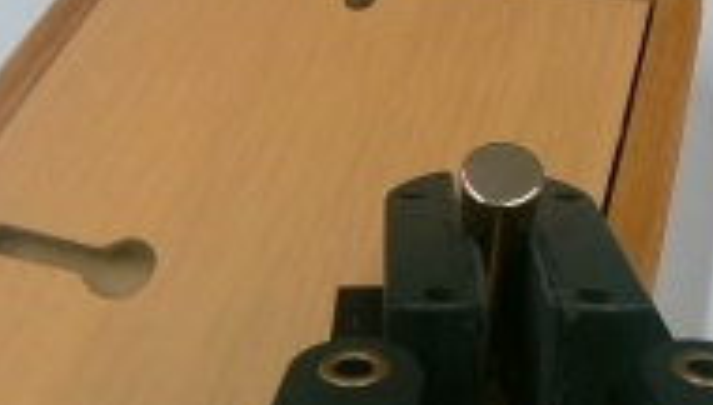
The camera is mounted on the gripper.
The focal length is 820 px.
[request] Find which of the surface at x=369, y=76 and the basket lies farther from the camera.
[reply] I can't tell, because I don't see any basket.
[request] Is the short metal pin set back farther from the camera than the surface at x=395, y=76? Reply YES or NO.
[reply] NO
[request] Find the depth of the surface at x=508, y=73. Roughly is fine.
[reply] About 14 cm from the camera.
[request] How far would I have to move to get from the surface at x=95, y=399 to the surface at x=91, y=43 in a straight line? Roughly is fine.
[reply] Around 7 cm, point to point.
